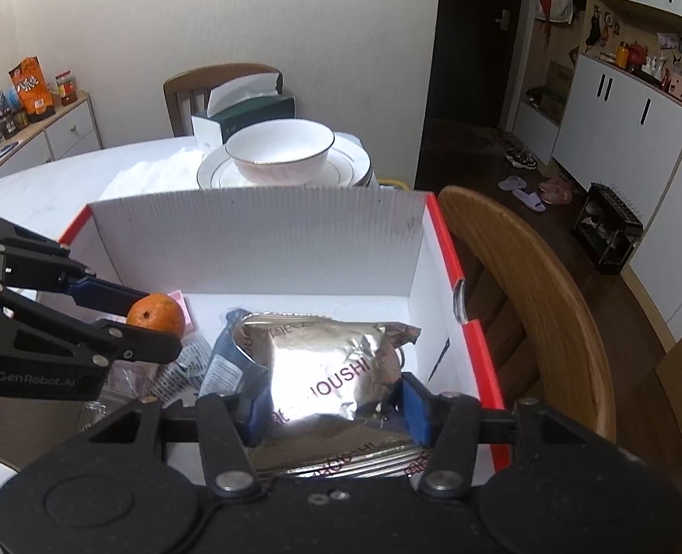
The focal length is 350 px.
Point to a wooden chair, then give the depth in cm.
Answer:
(535,303), 33.3 cm

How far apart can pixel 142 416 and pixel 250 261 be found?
223 millimetres

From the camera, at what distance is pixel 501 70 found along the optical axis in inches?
93.50

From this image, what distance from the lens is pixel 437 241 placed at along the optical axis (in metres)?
0.222

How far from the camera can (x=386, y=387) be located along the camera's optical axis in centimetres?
12.4

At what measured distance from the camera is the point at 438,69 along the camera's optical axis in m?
2.393

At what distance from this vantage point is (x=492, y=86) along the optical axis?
2.481m

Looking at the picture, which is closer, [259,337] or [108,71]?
[259,337]

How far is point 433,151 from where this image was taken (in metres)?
2.305

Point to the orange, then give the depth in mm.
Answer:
(156, 319), 179 mm

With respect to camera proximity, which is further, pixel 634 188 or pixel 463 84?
pixel 463 84

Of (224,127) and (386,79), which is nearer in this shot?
(224,127)

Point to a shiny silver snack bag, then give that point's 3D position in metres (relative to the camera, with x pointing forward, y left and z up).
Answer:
(323,368), at (0.123, 0.006, -0.032)

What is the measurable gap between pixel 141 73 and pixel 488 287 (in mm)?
1333

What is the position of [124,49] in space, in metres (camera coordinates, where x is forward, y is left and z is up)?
(0.923, 0.785, 0.844)

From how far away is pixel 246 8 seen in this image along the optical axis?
90.4cm

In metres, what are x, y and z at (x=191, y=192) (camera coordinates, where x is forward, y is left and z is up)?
(0.245, 0.111, 0.064)

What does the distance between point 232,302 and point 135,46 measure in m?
1.241

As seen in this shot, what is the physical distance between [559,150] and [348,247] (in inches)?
95.29

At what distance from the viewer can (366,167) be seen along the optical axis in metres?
0.395
